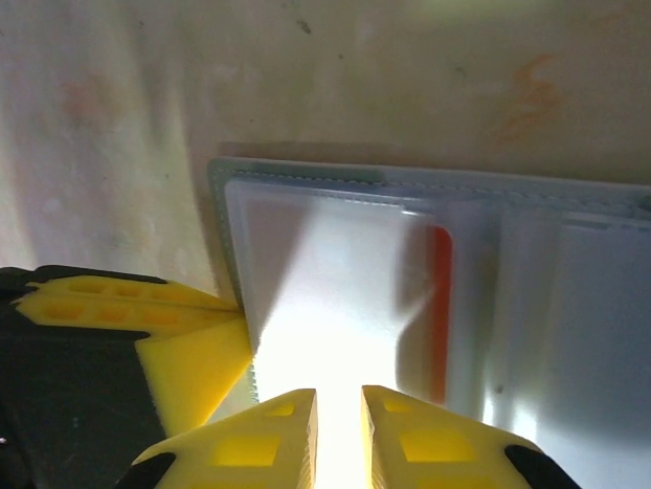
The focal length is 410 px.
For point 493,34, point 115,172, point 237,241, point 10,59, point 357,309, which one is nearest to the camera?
point 493,34

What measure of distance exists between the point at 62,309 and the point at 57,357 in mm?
21

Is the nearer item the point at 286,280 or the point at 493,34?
the point at 493,34

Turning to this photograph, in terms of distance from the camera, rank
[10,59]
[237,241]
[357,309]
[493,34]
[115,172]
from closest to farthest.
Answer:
[493,34], [357,309], [237,241], [115,172], [10,59]

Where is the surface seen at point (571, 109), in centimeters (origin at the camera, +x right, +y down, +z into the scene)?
(3.9, -2.1, 6.3)

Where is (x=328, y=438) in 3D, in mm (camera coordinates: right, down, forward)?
(1, 63, 131)

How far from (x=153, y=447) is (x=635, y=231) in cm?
8.3

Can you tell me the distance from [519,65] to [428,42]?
0.02 m

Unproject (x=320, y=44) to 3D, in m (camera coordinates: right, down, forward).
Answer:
(-0.001, -0.043, 0.088)

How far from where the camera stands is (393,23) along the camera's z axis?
76 mm

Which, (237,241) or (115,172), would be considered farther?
(115,172)

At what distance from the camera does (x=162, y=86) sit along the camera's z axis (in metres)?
0.13

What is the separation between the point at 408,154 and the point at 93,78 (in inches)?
5.29

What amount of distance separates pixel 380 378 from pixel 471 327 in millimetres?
32

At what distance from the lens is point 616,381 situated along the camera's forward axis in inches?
2.66

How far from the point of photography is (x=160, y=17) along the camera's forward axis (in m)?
0.12

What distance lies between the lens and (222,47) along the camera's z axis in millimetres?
107

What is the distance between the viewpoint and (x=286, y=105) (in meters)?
0.10

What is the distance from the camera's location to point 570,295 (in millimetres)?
68

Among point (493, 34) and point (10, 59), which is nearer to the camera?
point (493, 34)

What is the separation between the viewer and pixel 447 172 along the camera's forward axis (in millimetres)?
78

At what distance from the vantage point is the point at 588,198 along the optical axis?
0.209 ft

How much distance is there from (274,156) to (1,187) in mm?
276
